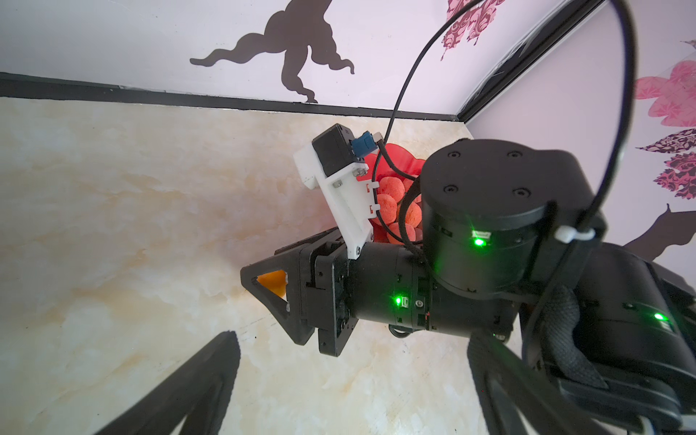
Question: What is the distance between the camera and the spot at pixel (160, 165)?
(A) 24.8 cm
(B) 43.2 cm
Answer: (A)

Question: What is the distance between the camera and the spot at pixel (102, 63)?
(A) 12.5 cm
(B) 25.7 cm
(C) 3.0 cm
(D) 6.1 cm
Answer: (B)

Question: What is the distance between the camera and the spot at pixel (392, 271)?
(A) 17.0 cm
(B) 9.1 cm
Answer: (A)

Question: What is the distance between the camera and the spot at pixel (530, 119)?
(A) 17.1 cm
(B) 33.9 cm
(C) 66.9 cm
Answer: (C)

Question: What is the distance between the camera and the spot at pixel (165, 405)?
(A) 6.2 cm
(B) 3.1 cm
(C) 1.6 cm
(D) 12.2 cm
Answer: (A)

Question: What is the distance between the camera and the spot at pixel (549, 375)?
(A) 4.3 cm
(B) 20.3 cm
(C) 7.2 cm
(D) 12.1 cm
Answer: (D)

